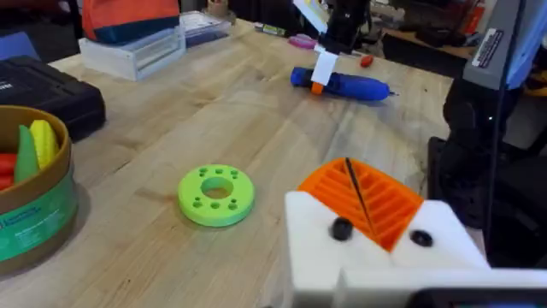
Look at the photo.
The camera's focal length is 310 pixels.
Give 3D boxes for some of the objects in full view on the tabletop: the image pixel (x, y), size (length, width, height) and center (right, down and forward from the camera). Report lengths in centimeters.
1. green plastic ring: [204, 210], [8.5, 8.2, 2.0], [-6.7, 5.0, 36.6] cm

